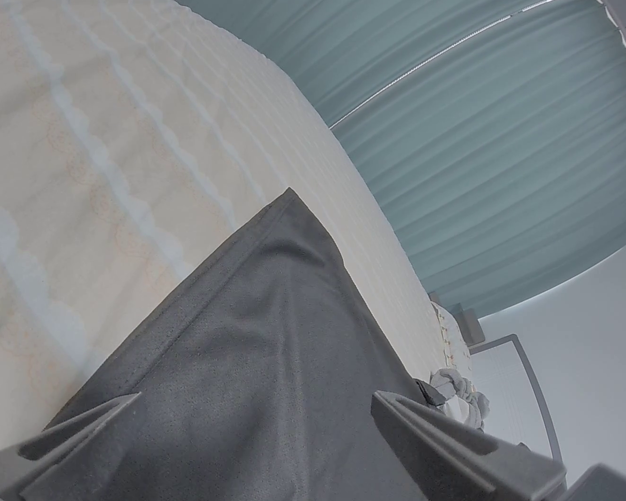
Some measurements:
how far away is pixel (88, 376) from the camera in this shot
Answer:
6.7 centimeters
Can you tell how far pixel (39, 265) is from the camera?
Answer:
6.6 centimeters
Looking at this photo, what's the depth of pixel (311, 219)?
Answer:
30.8 centimeters
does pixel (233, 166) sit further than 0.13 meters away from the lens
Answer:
Yes
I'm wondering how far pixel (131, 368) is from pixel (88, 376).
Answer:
2.0 centimeters
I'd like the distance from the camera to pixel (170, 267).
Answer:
13.0 centimeters
